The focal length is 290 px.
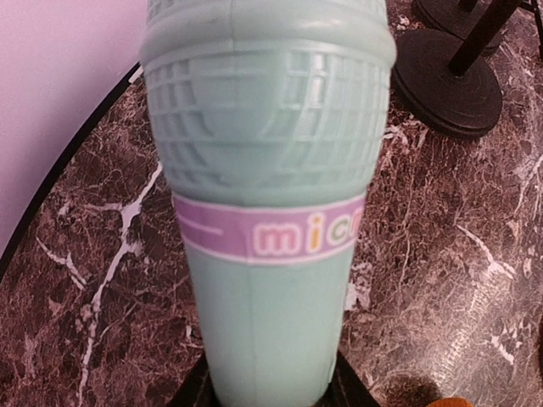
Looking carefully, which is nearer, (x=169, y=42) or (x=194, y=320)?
(x=169, y=42)

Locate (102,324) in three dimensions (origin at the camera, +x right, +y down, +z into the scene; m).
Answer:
(-0.118, 0.087, 0.177)

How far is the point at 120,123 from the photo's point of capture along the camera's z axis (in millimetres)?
217

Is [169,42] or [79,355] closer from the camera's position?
[169,42]

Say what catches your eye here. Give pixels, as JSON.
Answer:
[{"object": "lilac printed band", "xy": [270, 239]}]

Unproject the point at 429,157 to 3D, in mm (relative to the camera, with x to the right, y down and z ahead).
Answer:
(124, -36, 194)

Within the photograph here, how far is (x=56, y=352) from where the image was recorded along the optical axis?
0.17 m

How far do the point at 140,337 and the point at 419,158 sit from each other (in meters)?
0.24

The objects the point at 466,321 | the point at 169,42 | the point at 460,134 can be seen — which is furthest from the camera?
the point at 460,134

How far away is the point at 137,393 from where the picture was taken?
6.45 inches

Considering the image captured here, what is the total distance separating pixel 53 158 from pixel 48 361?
18.4 cm

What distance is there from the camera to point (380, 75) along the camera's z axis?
44 mm

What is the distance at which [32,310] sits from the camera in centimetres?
18.2

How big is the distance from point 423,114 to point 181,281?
21.4 cm

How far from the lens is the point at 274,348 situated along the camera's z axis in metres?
0.05

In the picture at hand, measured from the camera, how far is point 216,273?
4.8cm

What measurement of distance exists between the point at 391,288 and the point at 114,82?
29.8cm

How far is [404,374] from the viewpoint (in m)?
0.16
